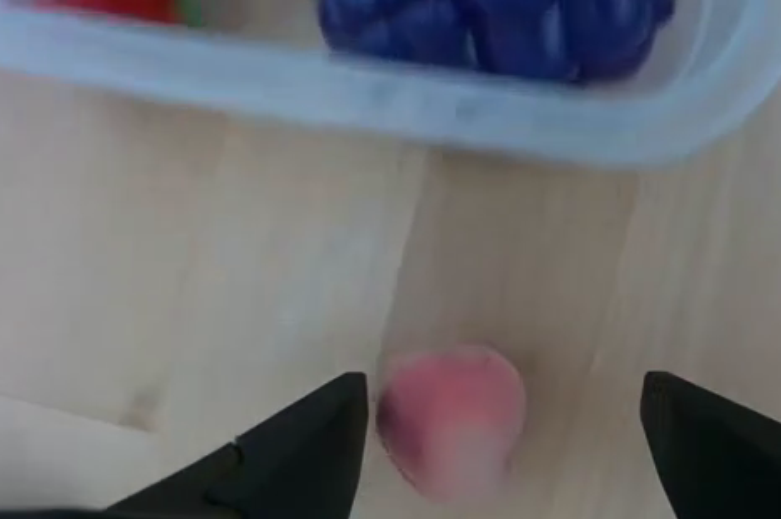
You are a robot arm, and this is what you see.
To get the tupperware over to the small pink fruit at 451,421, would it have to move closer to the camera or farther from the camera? farther
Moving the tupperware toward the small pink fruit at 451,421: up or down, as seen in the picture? down
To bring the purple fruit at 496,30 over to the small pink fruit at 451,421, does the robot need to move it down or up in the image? down
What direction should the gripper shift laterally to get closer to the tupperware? left
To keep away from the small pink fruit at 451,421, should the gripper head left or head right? right
